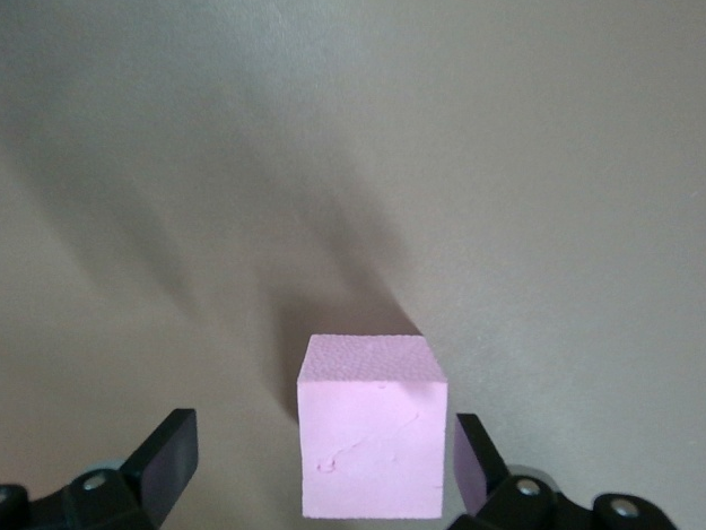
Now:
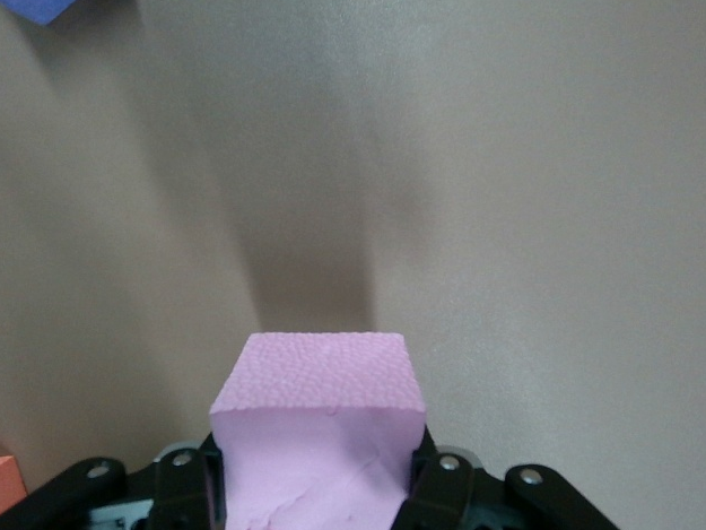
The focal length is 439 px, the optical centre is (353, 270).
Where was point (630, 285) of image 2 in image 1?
[568, 98]
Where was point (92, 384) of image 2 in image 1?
[29, 381]
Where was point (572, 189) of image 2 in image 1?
[477, 10]
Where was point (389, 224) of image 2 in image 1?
[299, 103]
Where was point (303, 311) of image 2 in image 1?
[236, 226]
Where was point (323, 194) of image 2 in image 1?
[221, 90]
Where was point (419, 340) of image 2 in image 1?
[368, 222]
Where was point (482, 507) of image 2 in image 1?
on the gripper
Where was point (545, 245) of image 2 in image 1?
[468, 80]
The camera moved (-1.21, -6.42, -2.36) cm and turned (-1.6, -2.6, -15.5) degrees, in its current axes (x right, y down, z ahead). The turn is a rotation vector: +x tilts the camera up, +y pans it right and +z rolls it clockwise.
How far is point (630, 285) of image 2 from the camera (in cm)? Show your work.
Same point in image 1: (568, 98)
Lens distortion: small
Corrected for the turn = (568, 98) rotated by (1.6, 2.6, 15.5) degrees = (637, 148)
Parallax in y = 148 - 285 = -137 px
Pixels from centre = 148 - 270 = -122 px
Depth = (focal length * move down - pixels from centre * move ahead) / parallax = (439 * (-6.42) - (-122) * (-2.36)) / (-137) = (-2818.38 - 287.92) / (-137) = -3106.3 / (-137) = 22.7 cm
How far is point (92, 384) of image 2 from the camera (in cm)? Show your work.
Same point in image 1: (29, 381)
Lens distortion: small
Corrected for the turn = (29, 381) rotated by (1.6, 2.6, 15.5) degrees = (44, 280)
Parallax in y = 280 - 384 = -104 px
Pixels from centre = 280 - 270 = 10 px
Depth = (focal length * move down - pixels from centre * move ahead) / parallax = (439 * (-6.42) - 10 * (-2.36)) / (-104) = (-2818.38 - (-23.6)) / (-104) = -2794.78 / (-104) = 26.9 cm
